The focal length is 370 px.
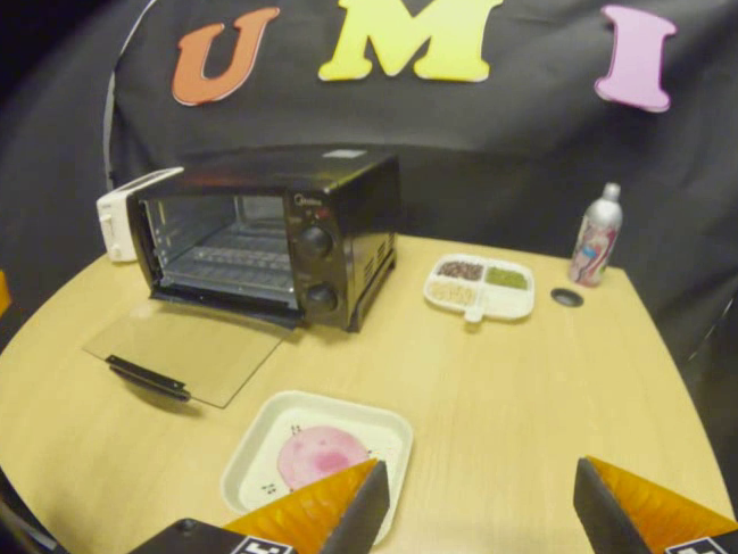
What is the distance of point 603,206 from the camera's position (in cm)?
46.5

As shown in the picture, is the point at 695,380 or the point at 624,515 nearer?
the point at 624,515

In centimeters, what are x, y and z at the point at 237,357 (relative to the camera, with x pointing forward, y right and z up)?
(42.5, -17.0, -10.4)

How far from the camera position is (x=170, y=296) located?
523mm

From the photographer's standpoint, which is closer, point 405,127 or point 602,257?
point 602,257

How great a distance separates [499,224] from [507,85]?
1.068ft

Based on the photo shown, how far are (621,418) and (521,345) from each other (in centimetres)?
16.1

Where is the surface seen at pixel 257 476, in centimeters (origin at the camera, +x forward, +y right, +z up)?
(27.6, -11.6, -19.2)

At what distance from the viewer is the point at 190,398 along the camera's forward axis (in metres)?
0.365

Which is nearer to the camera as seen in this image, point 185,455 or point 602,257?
point 185,455

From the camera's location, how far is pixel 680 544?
4.2cm

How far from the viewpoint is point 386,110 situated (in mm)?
662

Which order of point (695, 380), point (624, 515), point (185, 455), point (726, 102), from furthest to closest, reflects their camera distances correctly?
point (695, 380), point (726, 102), point (185, 455), point (624, 515)

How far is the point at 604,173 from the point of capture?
22.53 inches

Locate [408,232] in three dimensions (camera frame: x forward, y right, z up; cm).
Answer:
(78.2, 8.2, 10.8)

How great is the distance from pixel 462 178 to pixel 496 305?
0.341 metres

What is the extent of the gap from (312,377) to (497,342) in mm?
228

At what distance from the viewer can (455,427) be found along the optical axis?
0.312 meters

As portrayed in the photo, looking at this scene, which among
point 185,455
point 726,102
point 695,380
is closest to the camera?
point 185,455

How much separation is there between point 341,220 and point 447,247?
37.0 cm

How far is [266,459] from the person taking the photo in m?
0.293

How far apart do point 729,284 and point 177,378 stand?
1077mm

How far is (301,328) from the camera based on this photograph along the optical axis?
47.5cm
